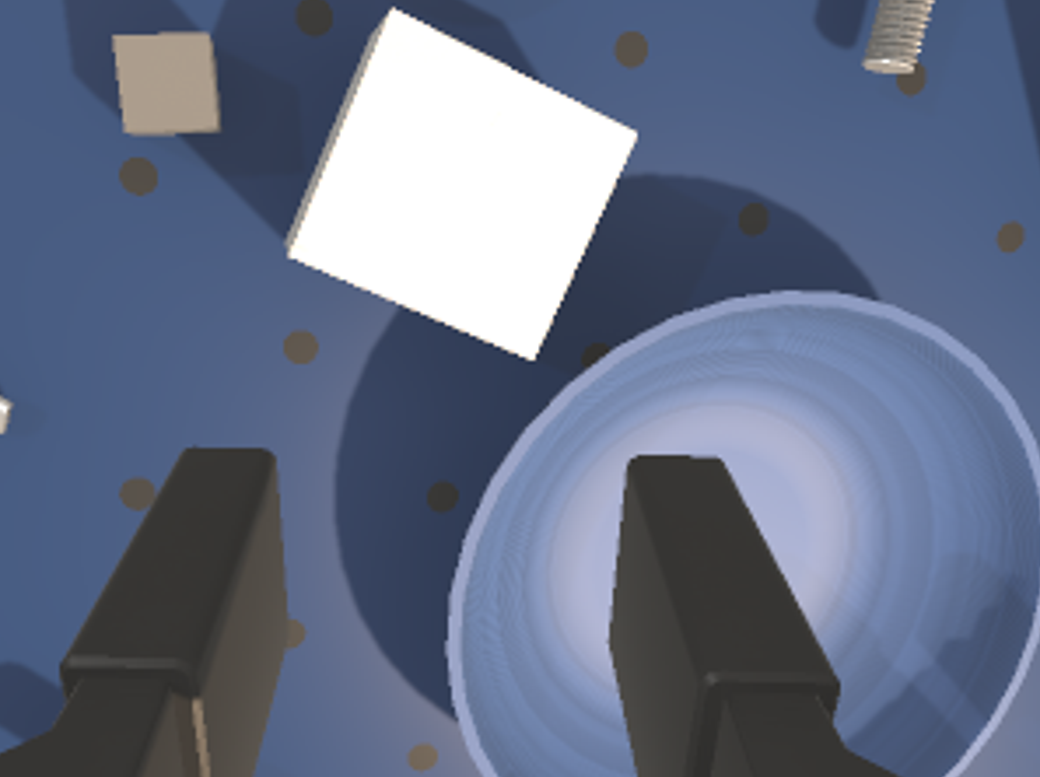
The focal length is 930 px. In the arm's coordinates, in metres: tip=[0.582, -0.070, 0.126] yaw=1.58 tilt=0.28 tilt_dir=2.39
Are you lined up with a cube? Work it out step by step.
Cube: at (166, 82)
Going straight down, the gripper lands at: (348, 342)
Gap right in the image ≈ -0.039 m
Gap up in the image ≈ 0.058 m
Image right, in the arm's axes = (cos(yaw), sin(yaw)) = (cos(1.58), sin(1.58)) = (-0.009, 1.000)
Image up, in the arm's axes = (-sin(yaw), cos(yaw)) = (-1.000, -0.009)
Move = gap right · image right + gap up · image up = -0.039 · (-0.009, 1.000) + 0.058 · (-1.000, -0.009) = (-0.058, -0.040) m
Target = tip + move = (0.582, -0.070) + (-0.058, -0.040) = (0.524, -0.110) m
Length of the move = √((-0.058)² + (-0.040)²) = 0.070 m
Lined up (within 0.02 m)? 0.070 ≥ 0.02, so no
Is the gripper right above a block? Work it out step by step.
Block: at (456, 187)
Going straight down, the gripper lands at: (348, 342)
Gap right in the image ≈ 0.018 m
Gap up in the image ≈ 0.038 m
Image right, in the arm's axes = (cos(yaw), sin(yaw)) = (cos(1.58), sin(1.58)) = (-0.009, 1.000)
Image up, in the arm's axes = (-sin(yaw), cos(yaw)) = (-1.000, -0.009)
Move = gap right · image right + gap up · image up = 0.018 · (-0.009, 1.000) + 0.038 · (-1.000, -0.009) = (-0.038, 0.018) m
Target = tip + move = (0.582, -0.070) + (-0.038, 0.018) = (0.544, -0.052) m
Length of the move = √((-0.038)² + 0.018²) = 0.042 m
Lined up (within 0.02 m)? 0.042 ≥ 0.02, so no
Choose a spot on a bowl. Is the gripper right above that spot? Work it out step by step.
Bowl: at (845, 505)
Going straight down, the gripper lands at: (348, 342)
Gap right in the image ≈ 0.138 m
Gap up in the image ≈ -0.048 m
Image right, in the arm's axes = (cos(yaw), sin(yaw)) = (cos(1.58), sin(1.58)) = (-0.009, 1.000)
Image up, in the arm's axes = (-sin(yaw), cos(yaw)) = (-1.000, -0.009)
Move = gap right · image right + gap up · image up = 0.138 · (-0.009, 1.000) + (-0.048) · (-1.000, -0.009) = (0.047, 0.138) m
Target = tip + move = (0.582, -0.070) + (0.047, 0.138) = (0.629, 0.068) m
Length of the move = √(0.047² + 0.138²) = 0.146 m
Lined up (within 0.02 m)? 0.146 ≥ 0.02, so no
